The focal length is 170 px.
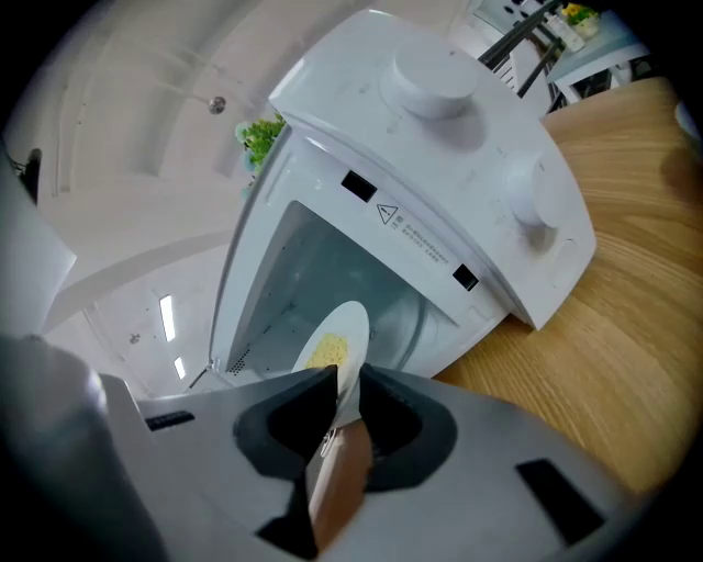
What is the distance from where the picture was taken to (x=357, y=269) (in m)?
0.393

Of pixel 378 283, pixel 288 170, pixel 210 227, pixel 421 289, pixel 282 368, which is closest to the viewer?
pixel 288 170

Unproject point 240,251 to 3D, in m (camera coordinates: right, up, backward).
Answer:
(-0.094, 0.028, -0.125)

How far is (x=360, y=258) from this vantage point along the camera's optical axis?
1.252 ft

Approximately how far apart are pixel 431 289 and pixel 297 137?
0.483ft

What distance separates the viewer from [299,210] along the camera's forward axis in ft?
0.404

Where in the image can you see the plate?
(349, 326)

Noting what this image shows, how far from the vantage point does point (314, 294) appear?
0.431 metres

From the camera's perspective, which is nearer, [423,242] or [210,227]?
[423,242]

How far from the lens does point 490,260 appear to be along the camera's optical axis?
8.7cm

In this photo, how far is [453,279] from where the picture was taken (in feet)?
0.376

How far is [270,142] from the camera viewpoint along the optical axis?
7.55 inches

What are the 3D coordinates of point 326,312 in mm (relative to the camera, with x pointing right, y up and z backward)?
(-63, -75, -446)

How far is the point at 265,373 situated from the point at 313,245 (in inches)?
11.05

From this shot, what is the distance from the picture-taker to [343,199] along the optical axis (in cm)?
10.4

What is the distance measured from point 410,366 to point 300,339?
301 mm

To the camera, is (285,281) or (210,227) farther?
(210,227)

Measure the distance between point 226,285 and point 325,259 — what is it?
0.880 ft
